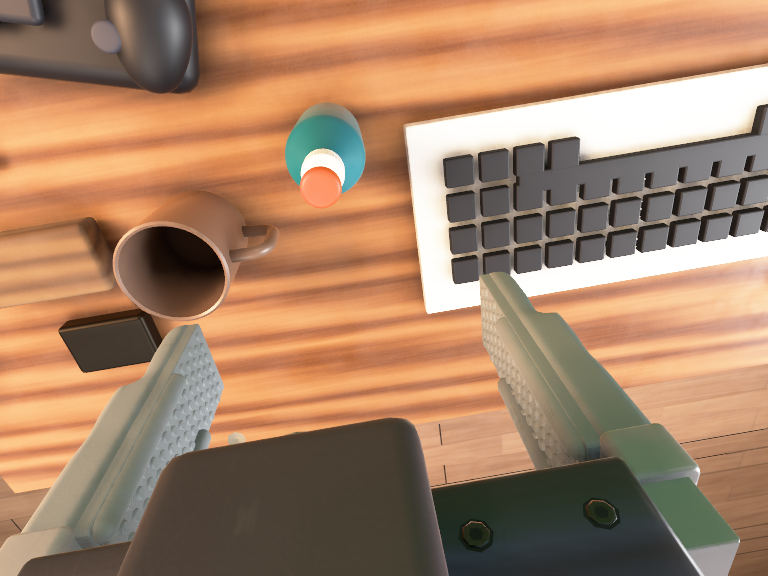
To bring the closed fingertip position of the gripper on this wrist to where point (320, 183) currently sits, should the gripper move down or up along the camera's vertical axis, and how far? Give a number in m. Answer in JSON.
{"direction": "up", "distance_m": 0.075}

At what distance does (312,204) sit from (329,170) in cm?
2.2

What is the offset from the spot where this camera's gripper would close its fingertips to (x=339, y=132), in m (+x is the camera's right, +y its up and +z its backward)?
(-0.018, 0.125, -0.157)

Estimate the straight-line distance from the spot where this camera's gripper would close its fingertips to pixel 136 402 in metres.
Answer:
0.07

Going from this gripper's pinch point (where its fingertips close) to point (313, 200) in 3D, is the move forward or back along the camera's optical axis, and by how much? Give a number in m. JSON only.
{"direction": "forward", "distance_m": 0.101}

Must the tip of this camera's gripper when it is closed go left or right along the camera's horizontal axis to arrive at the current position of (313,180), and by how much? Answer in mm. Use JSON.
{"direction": "left", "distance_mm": 27}

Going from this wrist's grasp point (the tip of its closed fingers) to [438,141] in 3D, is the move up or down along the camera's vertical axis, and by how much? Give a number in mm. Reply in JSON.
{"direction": "up", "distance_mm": 150}

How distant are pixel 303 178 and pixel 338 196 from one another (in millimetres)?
22

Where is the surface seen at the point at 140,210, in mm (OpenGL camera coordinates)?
(-236, 75, -433)

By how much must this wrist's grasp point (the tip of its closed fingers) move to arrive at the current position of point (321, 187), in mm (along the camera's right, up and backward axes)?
(-23, 73, -97)

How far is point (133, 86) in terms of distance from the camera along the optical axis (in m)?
0.36

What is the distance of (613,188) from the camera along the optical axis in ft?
1.45

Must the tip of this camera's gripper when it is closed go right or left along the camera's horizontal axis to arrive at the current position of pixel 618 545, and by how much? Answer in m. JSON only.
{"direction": "right", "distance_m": 0.044}

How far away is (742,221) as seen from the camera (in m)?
0.46

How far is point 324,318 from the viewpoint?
507 mm

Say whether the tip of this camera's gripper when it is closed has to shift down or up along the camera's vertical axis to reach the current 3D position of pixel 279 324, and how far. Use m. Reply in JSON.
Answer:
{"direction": "down", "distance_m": 0.026}

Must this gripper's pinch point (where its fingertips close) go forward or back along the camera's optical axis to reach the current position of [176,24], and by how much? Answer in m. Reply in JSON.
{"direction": "forward", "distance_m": 0.171}

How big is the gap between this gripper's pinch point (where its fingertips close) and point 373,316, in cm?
35.5

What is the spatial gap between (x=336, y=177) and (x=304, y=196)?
0.02 metres

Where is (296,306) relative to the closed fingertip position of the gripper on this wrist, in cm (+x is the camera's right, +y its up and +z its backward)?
(-8.4, -0.5, -34.0)
